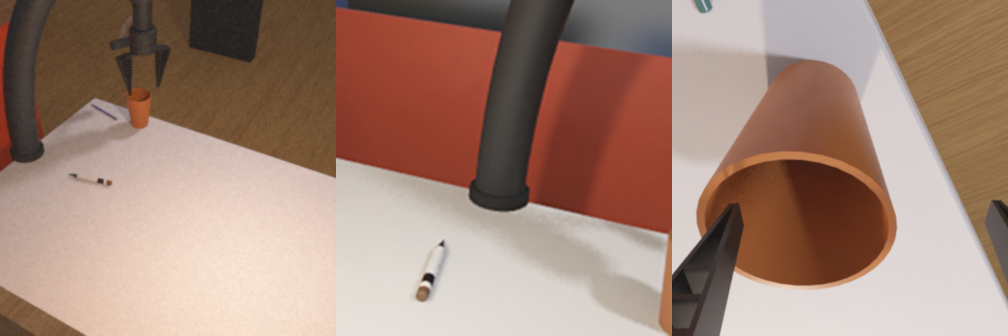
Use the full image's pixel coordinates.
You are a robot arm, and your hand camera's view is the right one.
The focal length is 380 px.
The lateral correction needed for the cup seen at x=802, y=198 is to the left.
